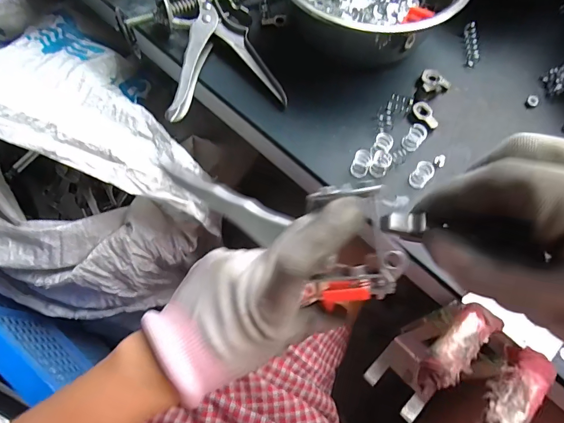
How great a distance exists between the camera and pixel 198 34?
1.225 feet

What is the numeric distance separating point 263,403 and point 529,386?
212mm

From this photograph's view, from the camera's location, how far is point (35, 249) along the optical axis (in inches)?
15.60

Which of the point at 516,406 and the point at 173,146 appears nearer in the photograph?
the point at 516,406

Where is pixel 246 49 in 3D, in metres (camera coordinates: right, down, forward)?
(-0.037, -0.162, 0.388)

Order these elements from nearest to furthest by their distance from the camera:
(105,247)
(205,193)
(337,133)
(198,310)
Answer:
(198,310) → (205,193) → (337,133) → (105,247)

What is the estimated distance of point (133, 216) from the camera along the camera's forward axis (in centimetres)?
42.9

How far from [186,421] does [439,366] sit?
23.0 cm

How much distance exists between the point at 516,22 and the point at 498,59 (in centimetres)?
4.9

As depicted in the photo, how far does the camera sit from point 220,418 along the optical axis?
1.094 feet

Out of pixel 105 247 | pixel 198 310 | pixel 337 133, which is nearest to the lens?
pixel 198 310

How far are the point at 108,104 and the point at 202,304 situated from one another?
273mm

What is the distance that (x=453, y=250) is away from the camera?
0.167m

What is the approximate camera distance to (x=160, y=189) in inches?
15.14

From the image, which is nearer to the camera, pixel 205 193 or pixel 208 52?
pixel 205 193

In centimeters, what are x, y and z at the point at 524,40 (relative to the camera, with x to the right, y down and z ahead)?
(25.5, -18.0, 42.6)

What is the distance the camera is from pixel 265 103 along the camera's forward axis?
0.381 m

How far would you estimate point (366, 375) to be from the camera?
0.396 m

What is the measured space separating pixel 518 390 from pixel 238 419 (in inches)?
8.74

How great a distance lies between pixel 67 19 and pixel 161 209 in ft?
0.795

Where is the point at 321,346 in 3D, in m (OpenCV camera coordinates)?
(0.039, 0.137, 0.375)

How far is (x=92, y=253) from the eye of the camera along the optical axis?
0.411 m

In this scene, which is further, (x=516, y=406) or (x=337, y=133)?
(x=337, y=133)
